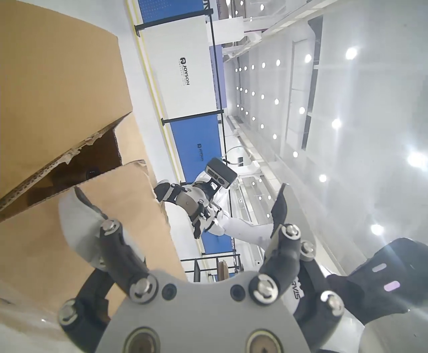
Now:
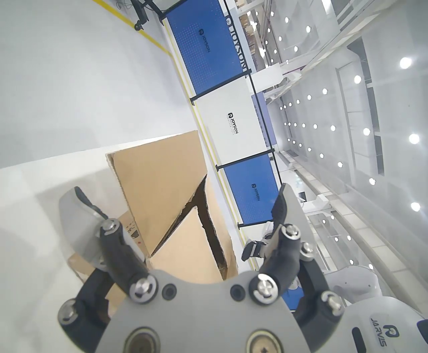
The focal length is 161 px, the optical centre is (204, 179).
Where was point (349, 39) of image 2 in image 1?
[312, 13]
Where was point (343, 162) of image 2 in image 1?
[278, 134]
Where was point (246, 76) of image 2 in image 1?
[207, 20]
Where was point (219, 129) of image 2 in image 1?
[168, 75]
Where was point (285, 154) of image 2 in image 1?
[232, 119]
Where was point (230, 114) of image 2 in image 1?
[183, 59]
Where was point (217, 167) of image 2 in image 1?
[163, 121]
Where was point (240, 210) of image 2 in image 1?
[184, 170]
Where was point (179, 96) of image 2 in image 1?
[120, 20]
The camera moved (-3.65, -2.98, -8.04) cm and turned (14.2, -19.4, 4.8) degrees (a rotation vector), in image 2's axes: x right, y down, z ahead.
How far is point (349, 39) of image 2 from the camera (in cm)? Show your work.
In image 1: (312, 13)
Lens distortion: too large to triangulate
Depth ~ 341.2 cm
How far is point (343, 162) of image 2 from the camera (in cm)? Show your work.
In image 1: (278, 134)
Lens distortion: too large to triangulate
Depth ~ 504.6 cm
